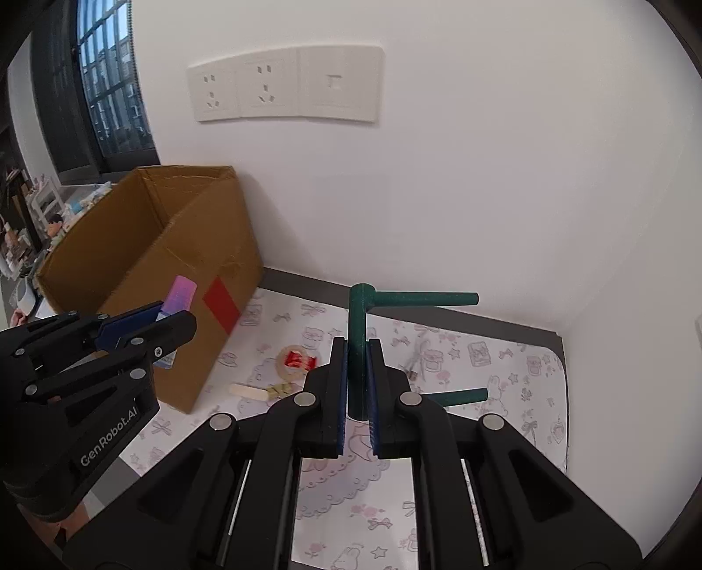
**Question:** Give me the depth of the point at (506, 325).
**Answer:** 426 mm

**Question:** Please give distance of the point at (506, 325) from the green rack at (359, 324).
**Answer:** 413 mm

**Question:** What is the depth value of the point at (362, 442)?
**Answer:** 306 mm

**Question:** How far into the scene is the point at (533, 272), counting from the camera?
**Answer:** 337 mm

**Question:** Give me the direct distance from the point at (299, 244) to the point at (362, 442).
**Answer:** 314 mm

**Question:** The green rack at (359, 324) and the point at (478, 190): how much farther off is the second one?
**Answer:** 157 mm

**Question:** Let me know whether the point at (414, 182) is farther from the camera than 400 mm. (yes/no)
**Answer:** No

